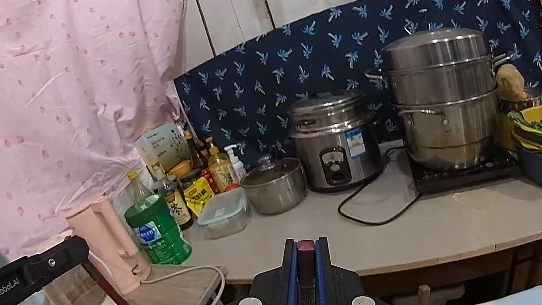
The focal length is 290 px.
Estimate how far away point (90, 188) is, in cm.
67.3
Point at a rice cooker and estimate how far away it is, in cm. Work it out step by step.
Pixel: (334, 138)
Endpoints: (296, 147), (374, 133)
Size in the image = sqrt((374 - 296)**2 + (147 - 133)**2) = 79 px
True size ~ 22.2 cm
Distance from the camera = focal length * true size / size in the image = 290 * 22.2 / 79 = 81.5 cm
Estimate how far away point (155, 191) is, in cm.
93.3
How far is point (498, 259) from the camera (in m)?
0.562
